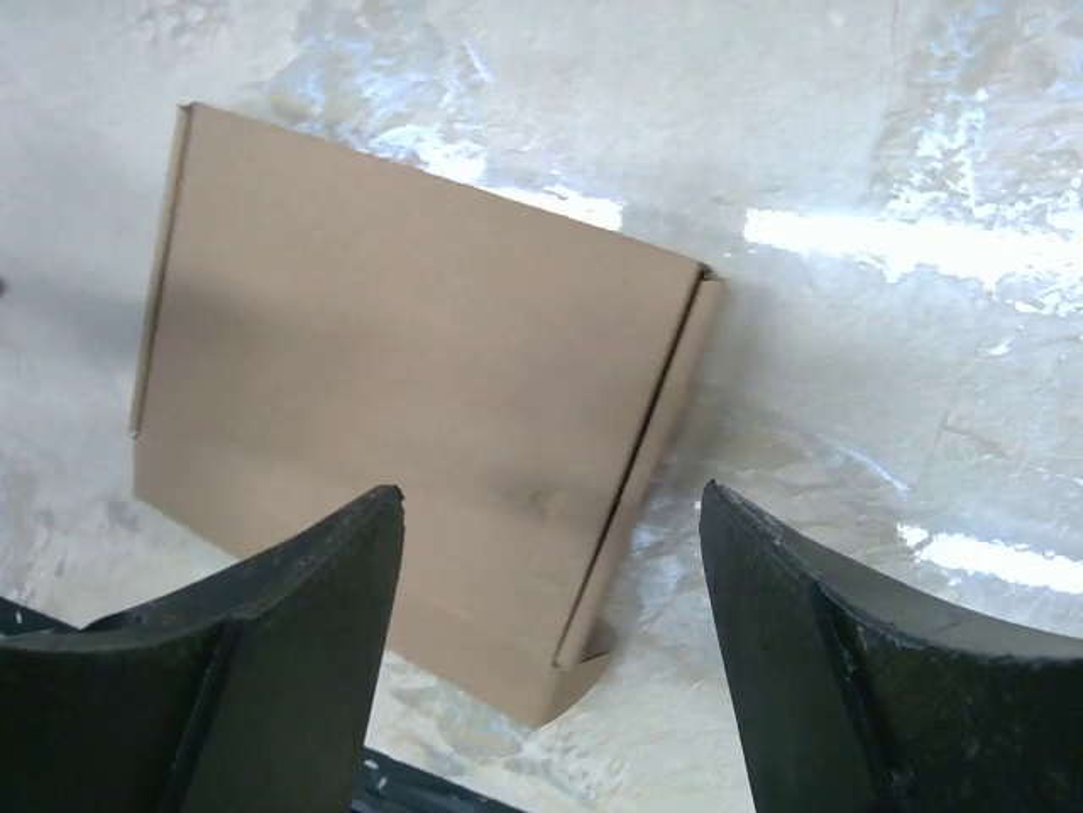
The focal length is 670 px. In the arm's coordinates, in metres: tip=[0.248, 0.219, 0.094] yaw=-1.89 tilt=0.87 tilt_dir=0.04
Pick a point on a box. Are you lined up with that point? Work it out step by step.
Box: pixel (366, 320)
Spot straight below the gripper: (617, 464)
Offset right in the image ≈ -0.085 m
Offset up in the image ≈ 0.044 m
Image right, in the arm's axes = (cos(yaw), sin(yaw)) = (cos(-1.89), sin(-1.89)) = (-0.314, -0.949)
Image up, in the arm's axes = (-sin(yaw), cos(yaw)) = (0.949, -0.314)
Move = offset right * image right + offset up * image up = -0.085 * (-0.314, -0.949) + 0.044 * (0.949, -0.314) = (0.068, 0.067) m
Goal = tip + move = (0.248, 0.219) + (0.068, 0.067) = (0.316, 0.286) m
Length of the move = sqrt(0.068^2 + 0.067^2) = 0.095 m
Lined up (within 0.02 m)? 0.095 >= 0.02, so no
